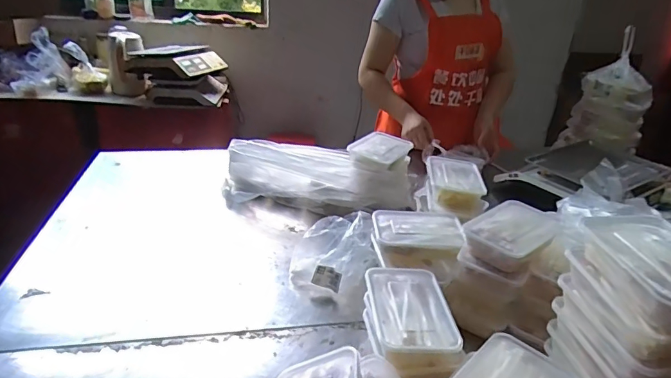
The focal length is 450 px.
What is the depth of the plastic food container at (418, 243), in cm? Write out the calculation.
Edge pixels: (373, 242), (464, 242)
Physical span: about 16.8 cm
Span in the image = 464 - 373 = 91 px
Depth = focal length * physical span / span in the image = 450 * 16.8 / 91 = 83.1 cm
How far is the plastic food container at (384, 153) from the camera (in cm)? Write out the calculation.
Edge pixels: (351, 143), (404, 159)
Physical span: about 12.4 cm
Span in the image = sqrt((404 - 351)^2 + (159 - 143)^2) = 55 px
Depth = focal length * physical span / span in the image = 450 * 12.4 / 55 = 101.5 cm
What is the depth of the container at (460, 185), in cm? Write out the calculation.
Edge pixels: (462, 160), (462, 221)
Physical span: about 12.7 cm
Span in the image = 221 - 160 = 61 px
Depth = focal length * physical span / span in the image = 450 * 12.7 / 61 = 93.7 cm
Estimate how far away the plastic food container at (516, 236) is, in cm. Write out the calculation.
Edge pixels: (463, 230), (558, 230)
Physical span: about 15.9 cm
Span in the image = 558 - 463 = 95 px
Depth = focal length * physical span / span in the image = 450 * 15.9 / 95 = 75.3 cm
